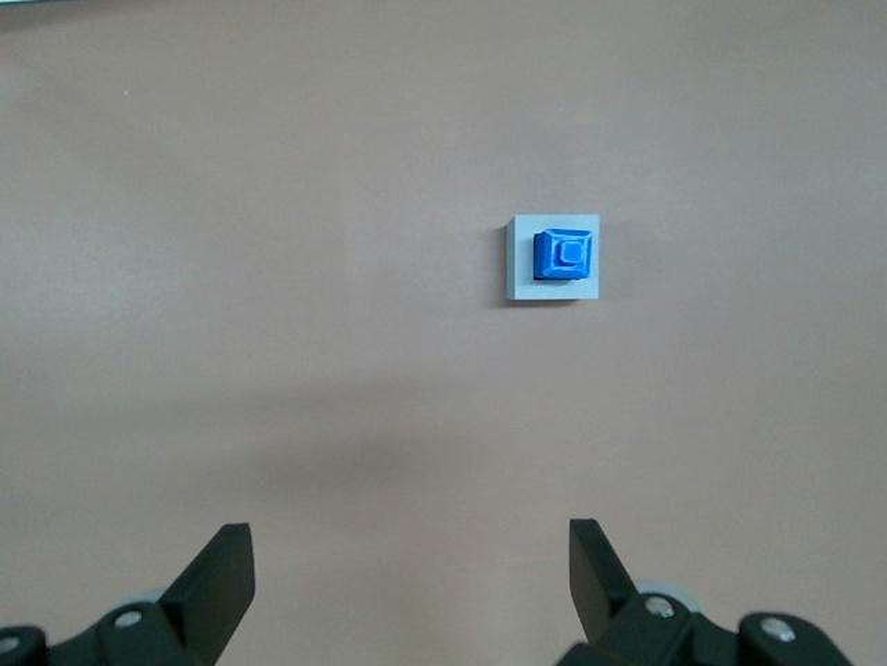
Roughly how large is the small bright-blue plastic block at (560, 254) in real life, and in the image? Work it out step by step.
Actual span ≈ 5.7 cm
Opposite edges: (534, 254), (589, 254)
Span in the image = 589 − 534 = 55 px
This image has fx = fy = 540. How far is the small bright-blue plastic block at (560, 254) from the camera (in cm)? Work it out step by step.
Distance = focal length × actual span ÷ span in the image = 540 × 5.7 ÷ 55 = 56.0 cm
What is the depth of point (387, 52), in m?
0.630
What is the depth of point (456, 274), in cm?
64.9
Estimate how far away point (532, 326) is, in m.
0.655
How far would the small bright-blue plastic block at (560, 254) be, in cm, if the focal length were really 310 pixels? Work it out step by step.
Distance = focal length × actual span ÷ span in the image = 310 × 5.7 ÷ 55 = 32.1 cm
